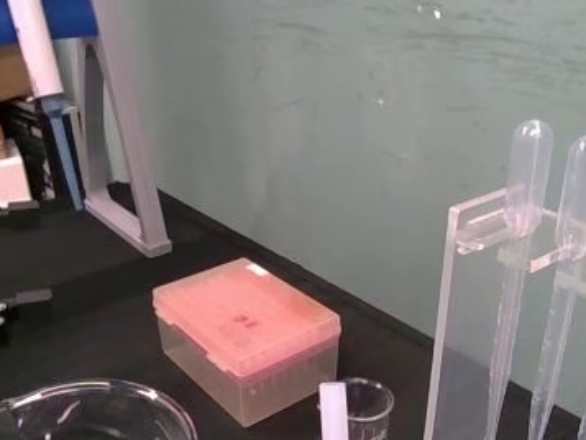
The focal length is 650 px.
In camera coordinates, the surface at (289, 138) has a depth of 40.7 inches.
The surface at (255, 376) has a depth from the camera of 15.4 inches.
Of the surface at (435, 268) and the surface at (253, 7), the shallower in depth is the surface at (435, 268).
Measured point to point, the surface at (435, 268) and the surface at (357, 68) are 11.1 inches apart.
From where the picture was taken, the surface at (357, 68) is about 34.2 inches away.
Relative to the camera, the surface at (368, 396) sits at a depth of 14.6 inches.
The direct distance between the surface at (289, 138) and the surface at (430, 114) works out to 11.7 inches.
